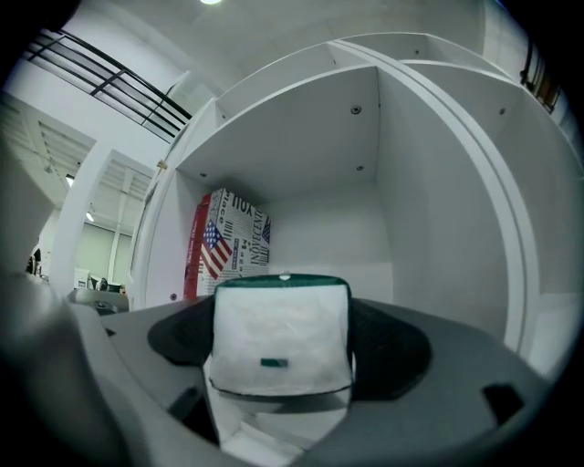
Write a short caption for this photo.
Gripper holding a white and green item at a shelf
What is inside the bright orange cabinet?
The cabinet is white, not orange; it holds a printed box.
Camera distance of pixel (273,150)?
22.5 centimeters
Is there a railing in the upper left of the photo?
Yes, a dark railing runs along the upper left.
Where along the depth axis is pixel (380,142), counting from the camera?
17.5 centimeters
